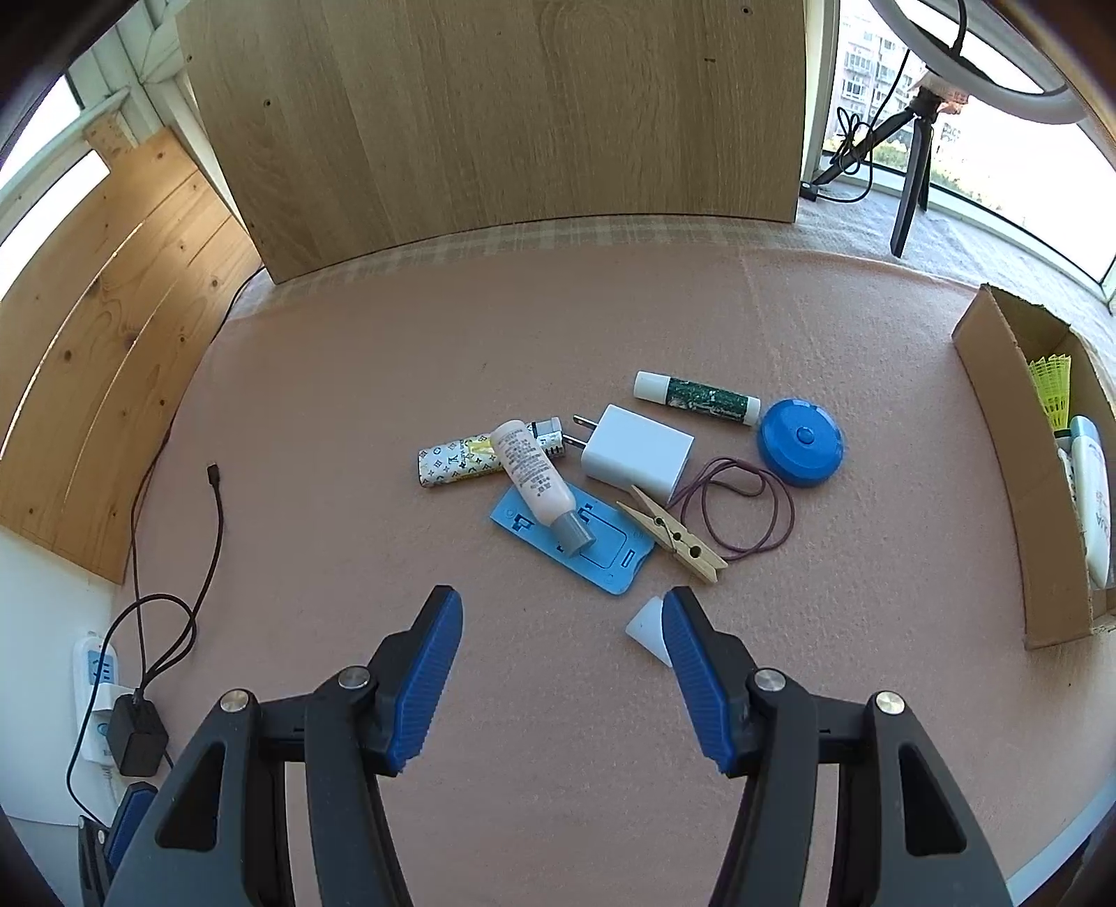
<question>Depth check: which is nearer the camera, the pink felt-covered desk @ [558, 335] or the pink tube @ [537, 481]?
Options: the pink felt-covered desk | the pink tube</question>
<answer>the pink tube</answer>
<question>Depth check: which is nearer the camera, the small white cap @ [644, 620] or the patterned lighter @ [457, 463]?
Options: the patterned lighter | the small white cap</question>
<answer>the small white cap</answer>
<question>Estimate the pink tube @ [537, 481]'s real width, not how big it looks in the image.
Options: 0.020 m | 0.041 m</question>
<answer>0.020 m</answer>
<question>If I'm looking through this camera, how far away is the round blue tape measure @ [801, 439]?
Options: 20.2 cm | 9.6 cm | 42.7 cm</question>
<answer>20.2 cm</answer>
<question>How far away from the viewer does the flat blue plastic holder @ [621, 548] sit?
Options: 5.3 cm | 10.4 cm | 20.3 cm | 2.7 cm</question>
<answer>20.3 cm</answer>
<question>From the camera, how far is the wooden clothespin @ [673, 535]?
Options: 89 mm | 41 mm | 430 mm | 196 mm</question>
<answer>196 mm</answer>
